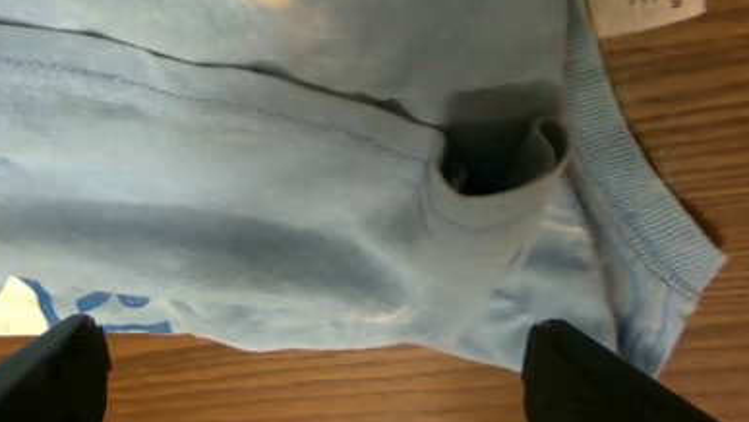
For the shortest reach from an image edge to the cloth near [146, 26], should the arm enter from the left or right edge?
Left.
To move the cloth near [146, 26] toward the frame edge it is already nearest, should the wrist yaw right or left?
Right.
